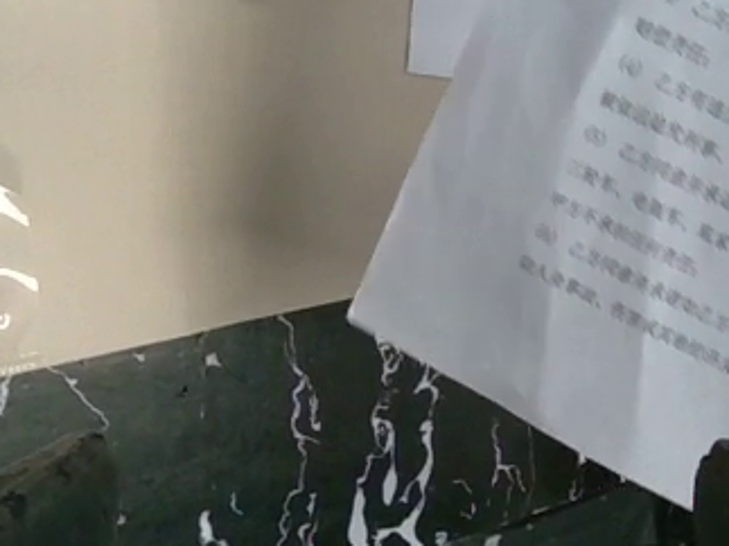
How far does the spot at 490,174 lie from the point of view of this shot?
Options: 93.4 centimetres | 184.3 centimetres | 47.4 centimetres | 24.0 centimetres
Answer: 24.0 centimetres
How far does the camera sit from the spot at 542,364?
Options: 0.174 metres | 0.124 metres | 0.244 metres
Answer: 0.244 metres
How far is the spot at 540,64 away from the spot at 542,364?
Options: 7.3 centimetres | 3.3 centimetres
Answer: 7.3 centimetres
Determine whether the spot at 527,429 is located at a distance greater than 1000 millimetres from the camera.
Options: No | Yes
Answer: No
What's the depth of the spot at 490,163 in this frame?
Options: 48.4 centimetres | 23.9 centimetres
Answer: 23.9 centimetres
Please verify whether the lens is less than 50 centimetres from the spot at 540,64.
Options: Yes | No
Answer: Yes
